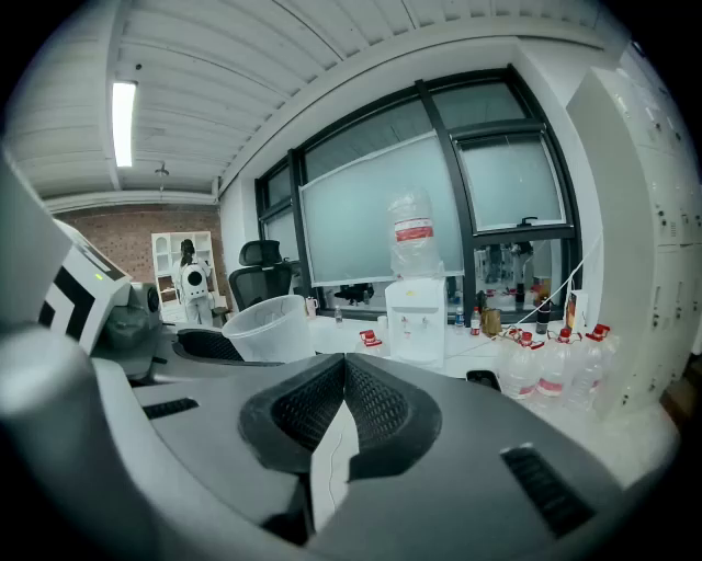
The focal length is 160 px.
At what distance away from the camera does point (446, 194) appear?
43.71 inches

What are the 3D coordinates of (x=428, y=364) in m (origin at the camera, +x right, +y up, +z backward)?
(0.414, -0.469, -0.773)

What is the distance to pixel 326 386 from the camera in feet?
0.277

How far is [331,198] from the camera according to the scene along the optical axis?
1656 mm

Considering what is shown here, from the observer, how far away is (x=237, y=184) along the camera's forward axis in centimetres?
211.1

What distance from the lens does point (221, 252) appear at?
2559mm

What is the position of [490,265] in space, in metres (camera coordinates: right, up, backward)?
(1.143, 0.087, -1.111)

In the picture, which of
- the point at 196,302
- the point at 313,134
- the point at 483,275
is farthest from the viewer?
the point at 196,302

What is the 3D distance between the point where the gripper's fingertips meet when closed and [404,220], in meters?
0.788

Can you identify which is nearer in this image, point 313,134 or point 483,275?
point 483,275

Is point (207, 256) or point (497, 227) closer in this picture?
point (497, 227)

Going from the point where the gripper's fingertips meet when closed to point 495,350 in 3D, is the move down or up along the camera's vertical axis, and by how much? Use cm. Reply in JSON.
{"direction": "down", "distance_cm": 42.5}

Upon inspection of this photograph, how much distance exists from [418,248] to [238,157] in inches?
109.61

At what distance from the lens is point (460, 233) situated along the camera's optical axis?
1.117m

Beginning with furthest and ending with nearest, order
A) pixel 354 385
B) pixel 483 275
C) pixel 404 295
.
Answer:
1. pixel 483 275
2. pixel 404 295
3. pixel 354 385

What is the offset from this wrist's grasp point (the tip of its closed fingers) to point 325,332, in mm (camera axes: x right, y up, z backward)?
(-226, -470, -1378)

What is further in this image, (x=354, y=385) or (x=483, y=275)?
(x=483, y=275)

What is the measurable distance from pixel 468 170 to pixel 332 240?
4.567ft

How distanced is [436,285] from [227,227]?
3159 millimetres

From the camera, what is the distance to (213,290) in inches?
93.06

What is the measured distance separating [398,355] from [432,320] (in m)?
0.296

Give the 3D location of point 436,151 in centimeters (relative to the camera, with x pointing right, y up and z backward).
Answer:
(69.7, 101.6, -107.2)

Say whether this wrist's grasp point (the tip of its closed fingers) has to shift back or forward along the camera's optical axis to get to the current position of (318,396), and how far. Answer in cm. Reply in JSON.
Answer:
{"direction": "back", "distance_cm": 2.9}

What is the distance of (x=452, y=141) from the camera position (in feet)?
3.053

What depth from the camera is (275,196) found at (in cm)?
221.6

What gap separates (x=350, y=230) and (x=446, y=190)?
3.061 feet

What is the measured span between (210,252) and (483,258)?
3700mm
